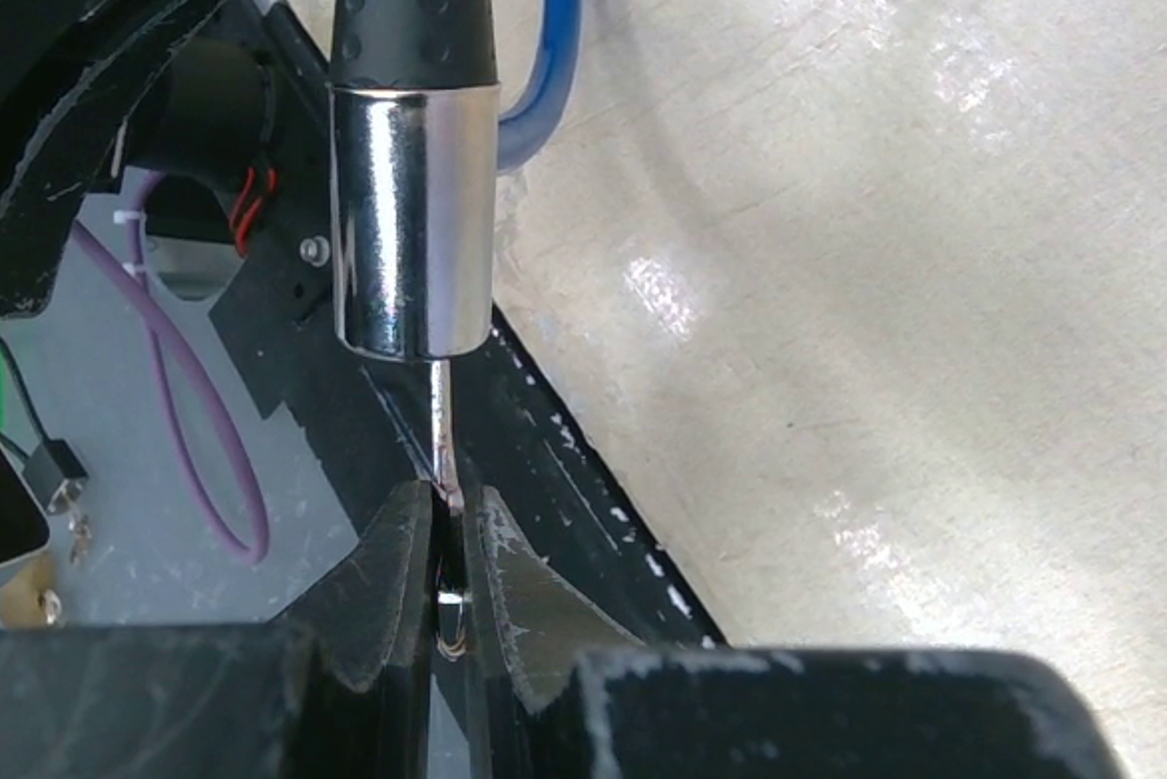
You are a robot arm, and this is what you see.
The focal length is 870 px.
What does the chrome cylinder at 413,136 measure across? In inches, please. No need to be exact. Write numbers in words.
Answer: one inch
